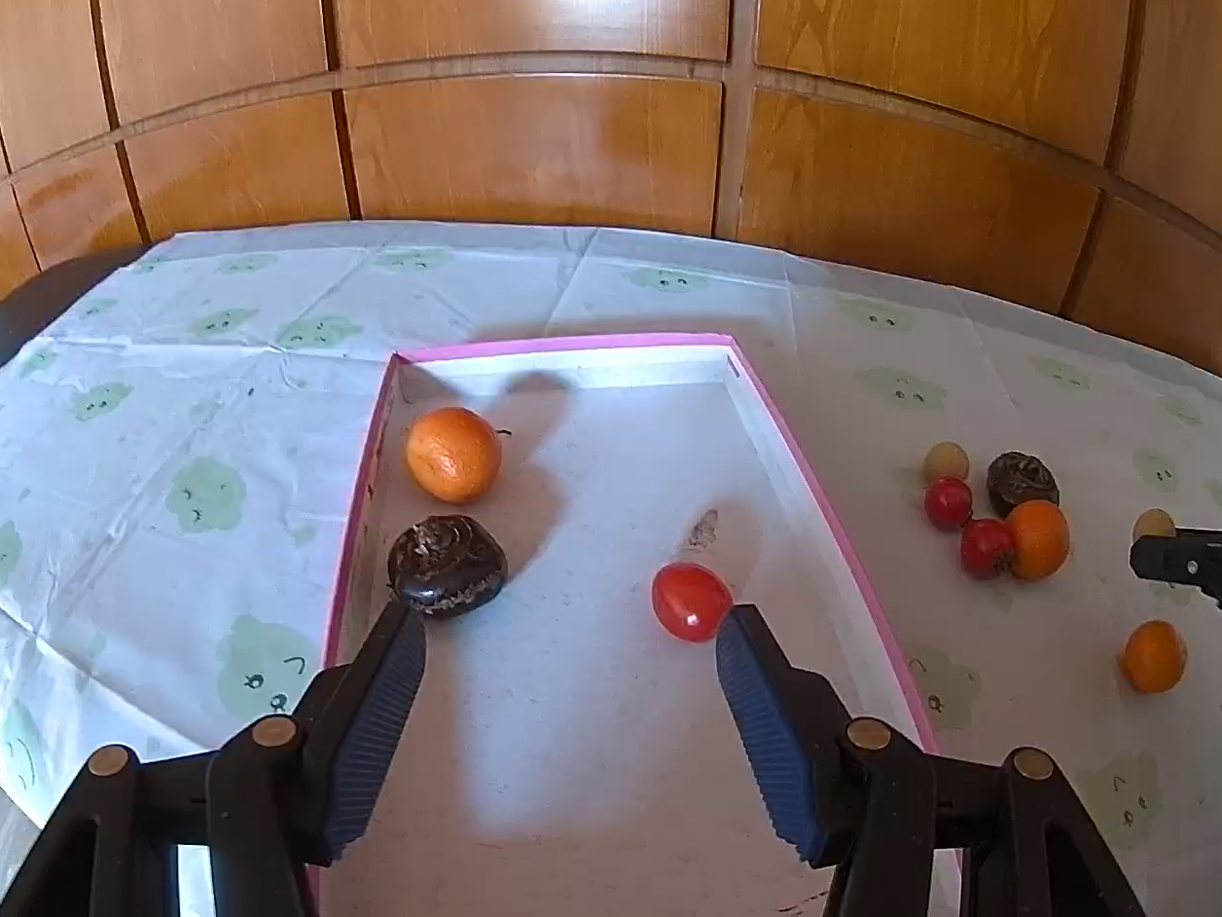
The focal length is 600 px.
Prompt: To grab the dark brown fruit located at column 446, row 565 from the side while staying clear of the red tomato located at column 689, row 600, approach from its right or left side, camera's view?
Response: Left.

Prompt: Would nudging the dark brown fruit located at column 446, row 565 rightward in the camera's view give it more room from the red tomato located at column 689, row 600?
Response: No.

